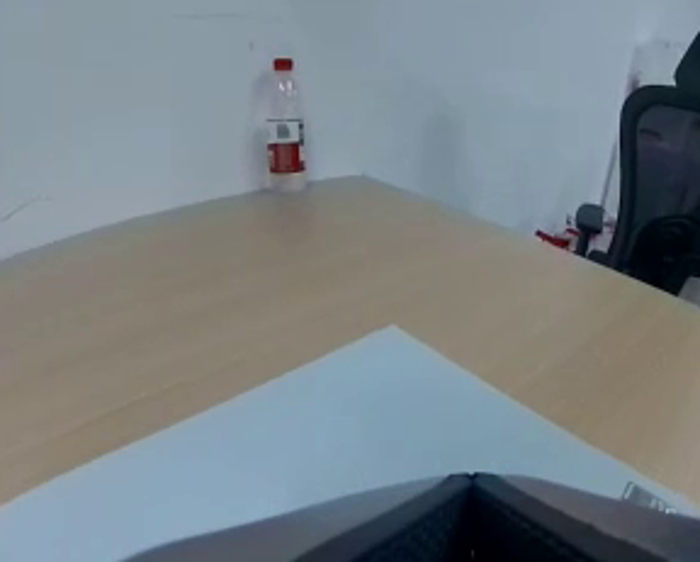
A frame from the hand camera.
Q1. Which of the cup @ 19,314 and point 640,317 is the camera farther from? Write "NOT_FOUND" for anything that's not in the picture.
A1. NOT_FOUND

Q2. What's the z-distance of the bottle @ 283,127 from the camera? Answer in cm. Write "NOT_FOUND" for anything that's not in the picture.
A2. 64.2 centimeters

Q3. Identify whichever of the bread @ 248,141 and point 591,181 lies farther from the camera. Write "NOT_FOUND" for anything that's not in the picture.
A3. NOT_FOUND

